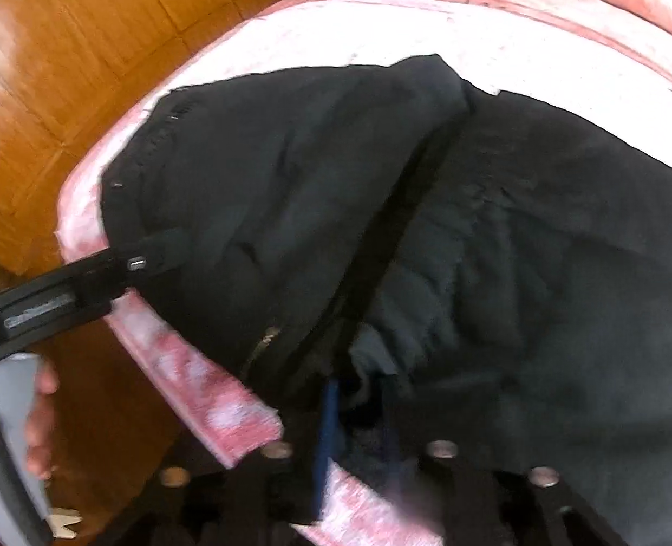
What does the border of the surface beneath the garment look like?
Mottled pink and white
Quick check: how far is the pants at (572, 287) from the surface at (297, 113)?
204 millimeters
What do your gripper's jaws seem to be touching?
They seem to be touching a piece of black fabric.
Is the pants at (572, 287) located more distant from the camera compared to the surface at (586, 539)? (Y/N)
Y
From where this photo was taken, how far away is the surface at (442, 211)?
149 millimeters
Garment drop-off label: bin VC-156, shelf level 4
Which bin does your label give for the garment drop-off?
Bin VC-156
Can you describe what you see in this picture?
A black garment lies on a white surface with a pink border above a brown wooden floor, with gripper jaws at the bottom and another dark arm and part of a hand at the left.
